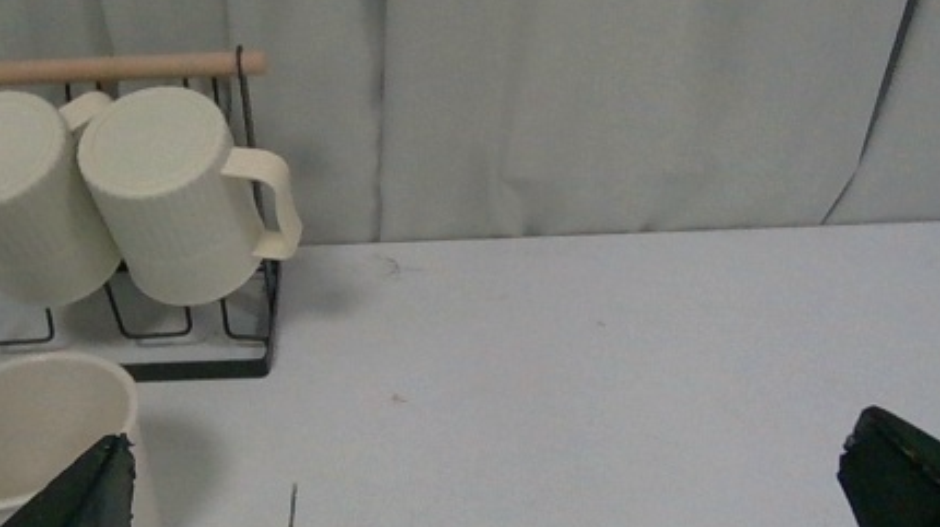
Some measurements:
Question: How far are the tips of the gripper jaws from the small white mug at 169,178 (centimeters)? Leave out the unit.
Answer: 33.8

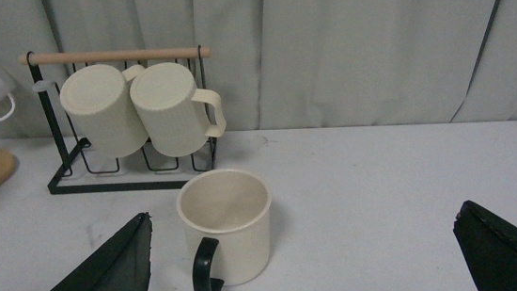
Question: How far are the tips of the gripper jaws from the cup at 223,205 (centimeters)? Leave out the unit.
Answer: 34.2

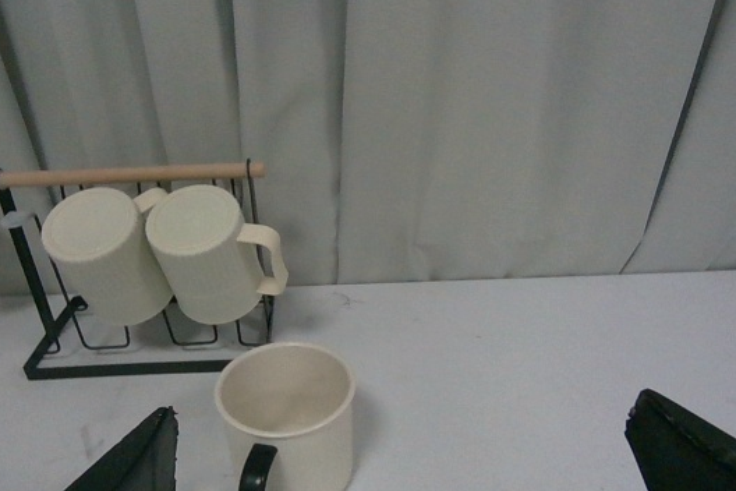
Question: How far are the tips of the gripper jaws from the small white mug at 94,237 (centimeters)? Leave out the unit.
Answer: 37.5

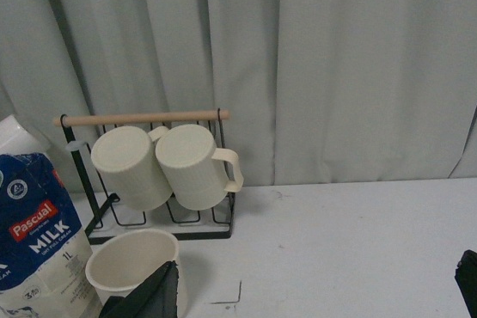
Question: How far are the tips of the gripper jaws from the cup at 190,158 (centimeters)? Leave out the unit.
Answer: 34.0

